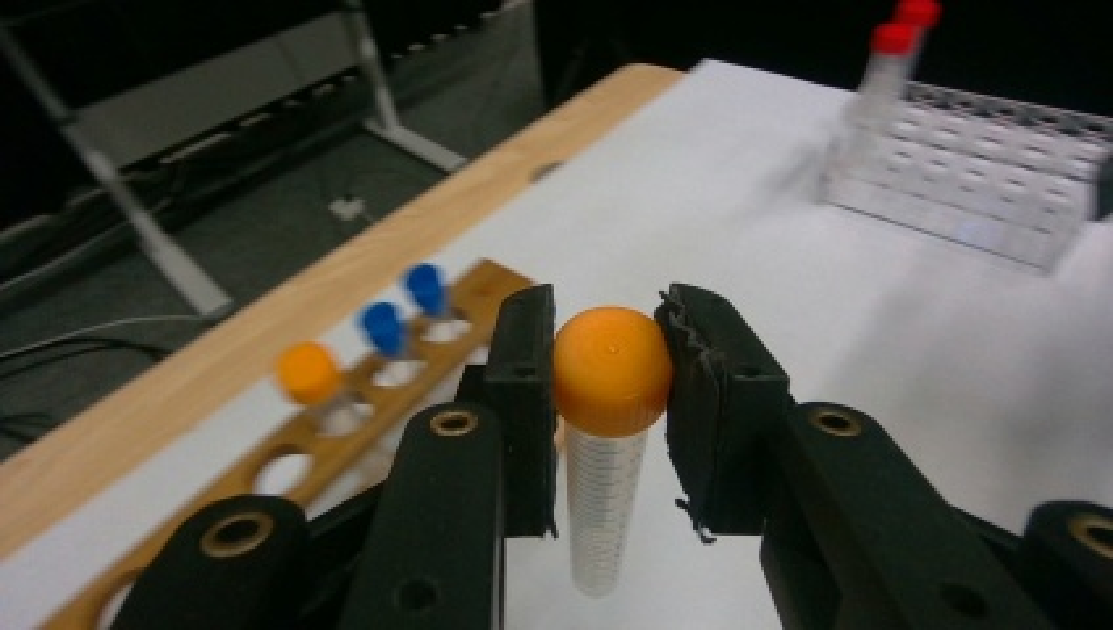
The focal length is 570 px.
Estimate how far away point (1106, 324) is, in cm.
33.5
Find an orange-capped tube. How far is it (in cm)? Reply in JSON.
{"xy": [311, 371], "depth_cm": 19.4}
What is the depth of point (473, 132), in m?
1.803
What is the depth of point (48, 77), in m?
1.283
